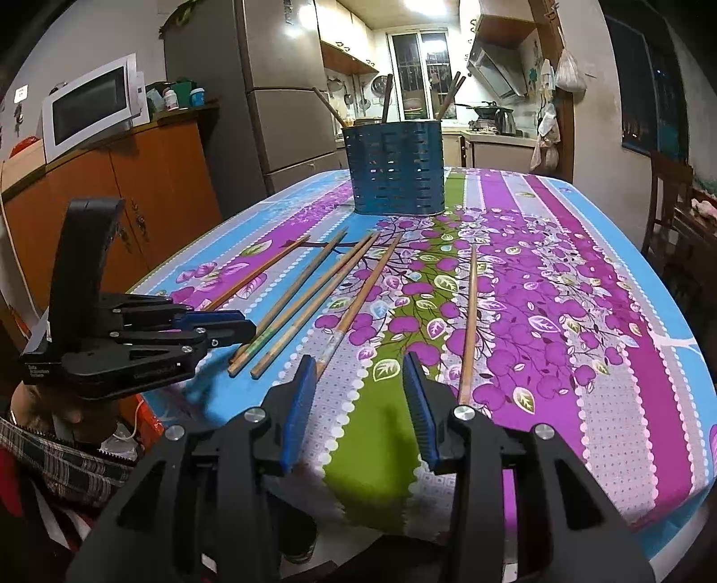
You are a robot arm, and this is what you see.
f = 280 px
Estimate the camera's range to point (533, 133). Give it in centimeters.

152.2

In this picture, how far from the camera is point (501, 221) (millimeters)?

343

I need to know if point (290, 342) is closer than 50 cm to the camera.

yep

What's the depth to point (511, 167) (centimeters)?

139.2

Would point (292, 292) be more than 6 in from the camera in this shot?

yep

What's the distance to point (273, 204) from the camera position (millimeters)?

588

